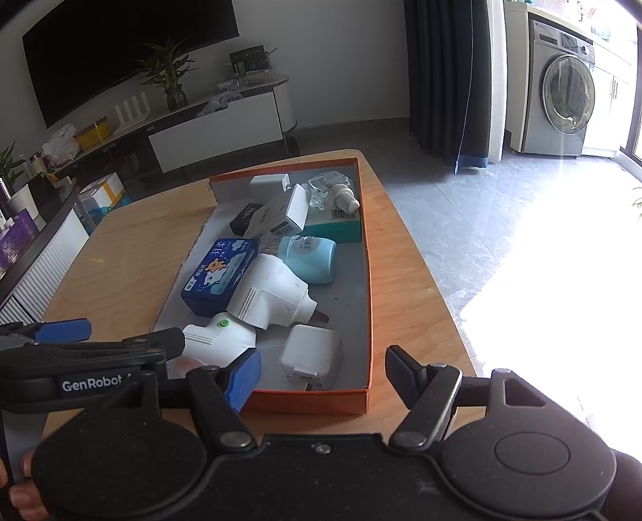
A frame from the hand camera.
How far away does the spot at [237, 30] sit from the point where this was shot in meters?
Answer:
1.096
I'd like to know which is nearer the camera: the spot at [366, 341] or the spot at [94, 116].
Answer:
spot at [366, 341]
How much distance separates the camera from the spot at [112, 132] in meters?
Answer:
1.280
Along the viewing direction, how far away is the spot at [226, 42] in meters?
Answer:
1.158
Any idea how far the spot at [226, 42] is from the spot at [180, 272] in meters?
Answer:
1.553
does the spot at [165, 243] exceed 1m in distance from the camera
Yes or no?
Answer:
no
